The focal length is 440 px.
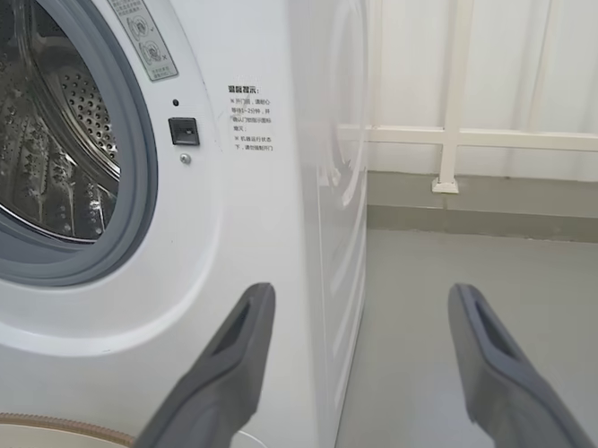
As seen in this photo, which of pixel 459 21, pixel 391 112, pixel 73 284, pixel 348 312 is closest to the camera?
pixel 73 284

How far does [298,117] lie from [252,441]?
355 millimetres

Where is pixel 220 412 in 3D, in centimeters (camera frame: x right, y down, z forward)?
(-1.2, 2.9, 7.0)

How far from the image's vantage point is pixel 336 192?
1.456 ft

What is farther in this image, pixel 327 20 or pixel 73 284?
pixel 73 284

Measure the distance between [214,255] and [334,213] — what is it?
0.452 feet

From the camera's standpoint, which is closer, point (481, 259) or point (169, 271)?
point (169, 271)

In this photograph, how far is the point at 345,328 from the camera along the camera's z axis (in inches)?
23.10

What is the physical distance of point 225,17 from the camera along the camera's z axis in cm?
28.1

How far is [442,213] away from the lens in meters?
1.049

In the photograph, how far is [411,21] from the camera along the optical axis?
1.002 m

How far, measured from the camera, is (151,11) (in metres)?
0.306

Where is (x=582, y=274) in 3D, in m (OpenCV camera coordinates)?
(0.596, 0.107, 0.869)

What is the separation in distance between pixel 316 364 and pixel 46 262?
0.928ft

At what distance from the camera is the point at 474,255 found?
96.2 centimetres

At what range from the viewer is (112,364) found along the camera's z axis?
47.2 cm

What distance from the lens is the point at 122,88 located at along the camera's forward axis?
1.106ft

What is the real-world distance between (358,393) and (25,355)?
0.426 m

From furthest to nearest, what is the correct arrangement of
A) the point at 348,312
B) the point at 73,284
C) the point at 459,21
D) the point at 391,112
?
the point at 391,112 > the point at 459,21 > the point at 348,312 > the point at 73,284

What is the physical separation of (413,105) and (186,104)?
87.4 centimetres

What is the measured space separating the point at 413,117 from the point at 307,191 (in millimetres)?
854

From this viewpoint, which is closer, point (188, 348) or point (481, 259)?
point (188, 348)

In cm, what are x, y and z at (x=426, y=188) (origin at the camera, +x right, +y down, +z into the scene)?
(33.6, -9.5, 113.9)
